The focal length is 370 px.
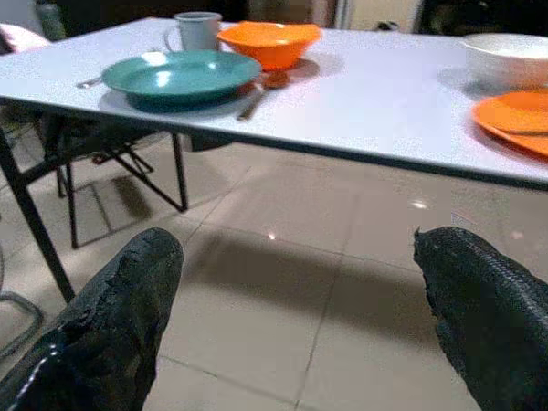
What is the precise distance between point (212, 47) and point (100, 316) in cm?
66.7

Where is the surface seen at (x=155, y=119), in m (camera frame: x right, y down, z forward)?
(-0.149, -0.108, 0.468)

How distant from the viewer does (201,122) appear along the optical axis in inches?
17.76

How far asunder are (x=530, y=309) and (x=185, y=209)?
1.407 metres

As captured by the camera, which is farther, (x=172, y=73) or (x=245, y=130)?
(x=172, y=73)

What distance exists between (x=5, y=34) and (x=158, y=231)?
1.203 metres

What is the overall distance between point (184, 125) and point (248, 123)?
79 millimetres

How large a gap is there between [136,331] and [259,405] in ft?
2.904

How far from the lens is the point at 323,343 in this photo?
37.64 inches

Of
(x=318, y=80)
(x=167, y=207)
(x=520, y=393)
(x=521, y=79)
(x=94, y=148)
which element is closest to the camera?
(x=520, y=393)

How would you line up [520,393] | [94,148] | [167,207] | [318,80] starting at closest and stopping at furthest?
[520,393]
[318,80]
[94,148]
[167,207]

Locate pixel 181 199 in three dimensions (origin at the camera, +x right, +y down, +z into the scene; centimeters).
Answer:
(-34.8, -2.2, 140.0)

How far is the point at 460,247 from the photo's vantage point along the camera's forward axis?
0.082 meters

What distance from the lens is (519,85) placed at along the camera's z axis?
1.636 ft

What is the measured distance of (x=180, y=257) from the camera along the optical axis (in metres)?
0.103

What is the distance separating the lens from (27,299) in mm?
1090

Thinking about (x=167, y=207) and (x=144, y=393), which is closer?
(x=144, y=393)

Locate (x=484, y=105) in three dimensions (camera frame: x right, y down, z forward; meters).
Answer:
(0.267, -0.127, 0.468)

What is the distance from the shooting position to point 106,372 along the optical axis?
0.203 ft

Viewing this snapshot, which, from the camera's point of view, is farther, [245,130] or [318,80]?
[318,80]

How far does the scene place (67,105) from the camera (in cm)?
51.0

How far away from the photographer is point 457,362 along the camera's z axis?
0.084 meters

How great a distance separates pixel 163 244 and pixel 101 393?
0.034 metres
